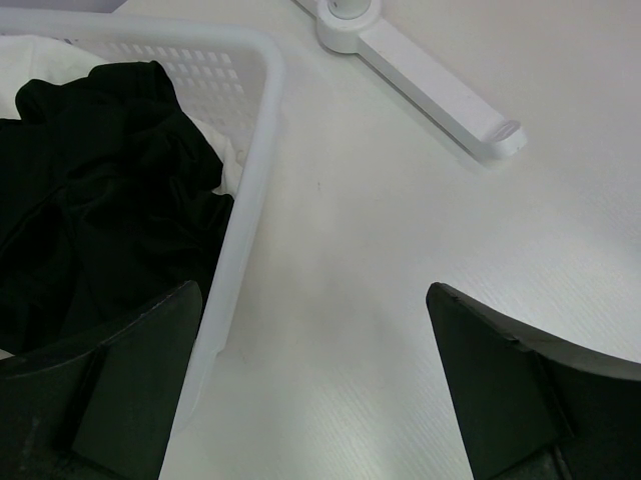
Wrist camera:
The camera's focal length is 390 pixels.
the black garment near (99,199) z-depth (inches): 8.5
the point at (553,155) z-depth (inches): 11.8
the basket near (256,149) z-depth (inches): 9.2
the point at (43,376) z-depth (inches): 2.5
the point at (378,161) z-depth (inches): 12.8
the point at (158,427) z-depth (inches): 4.3
